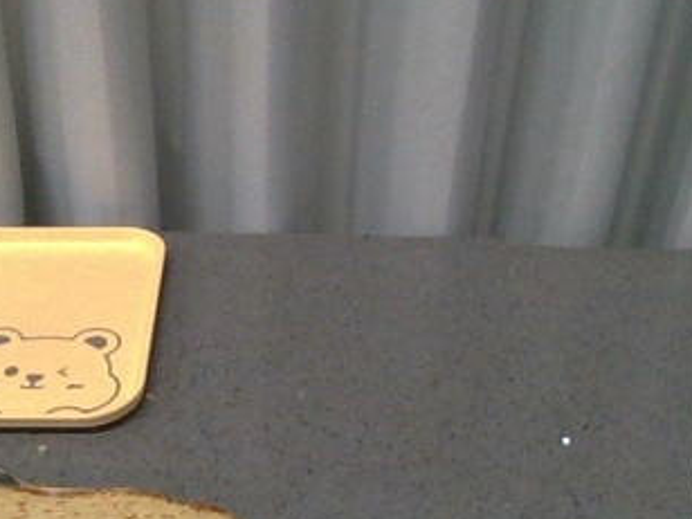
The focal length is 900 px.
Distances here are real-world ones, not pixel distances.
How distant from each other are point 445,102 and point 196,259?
0.224 metres

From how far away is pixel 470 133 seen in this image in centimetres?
71.6

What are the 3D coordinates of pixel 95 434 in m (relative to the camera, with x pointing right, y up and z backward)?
(-0.144, -0.101, -0.499)

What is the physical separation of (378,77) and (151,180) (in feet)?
0.652

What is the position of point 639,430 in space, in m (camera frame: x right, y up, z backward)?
(0.166, -0.098, -0.534)

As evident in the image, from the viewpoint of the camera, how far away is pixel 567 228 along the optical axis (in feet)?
2.451

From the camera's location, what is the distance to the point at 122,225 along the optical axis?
71.2cm

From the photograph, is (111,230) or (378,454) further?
(111,230)

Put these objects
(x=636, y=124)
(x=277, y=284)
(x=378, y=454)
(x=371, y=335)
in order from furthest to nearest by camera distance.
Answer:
(x=636, y=124), (x=277, y=284), (x=371, y=335), (x=378, y=454)

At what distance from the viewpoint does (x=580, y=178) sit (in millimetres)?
725

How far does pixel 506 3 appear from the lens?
2.229 feet

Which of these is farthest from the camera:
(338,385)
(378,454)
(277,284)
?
(277,284)

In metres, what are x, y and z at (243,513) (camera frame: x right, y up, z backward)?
(-0.053, -0.130, -0.453)

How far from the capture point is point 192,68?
0.692m

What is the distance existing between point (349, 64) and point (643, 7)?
212mm

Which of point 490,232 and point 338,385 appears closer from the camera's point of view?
point 338,385

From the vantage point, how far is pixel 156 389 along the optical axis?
0.537 meters

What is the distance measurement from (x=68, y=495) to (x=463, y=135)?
0.426 m

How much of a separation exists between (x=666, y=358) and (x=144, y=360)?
0.334 metres

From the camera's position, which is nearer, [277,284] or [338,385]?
[338,385]

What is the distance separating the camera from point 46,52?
0.651 metres

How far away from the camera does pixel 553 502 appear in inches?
18.78

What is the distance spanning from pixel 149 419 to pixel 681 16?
482mm
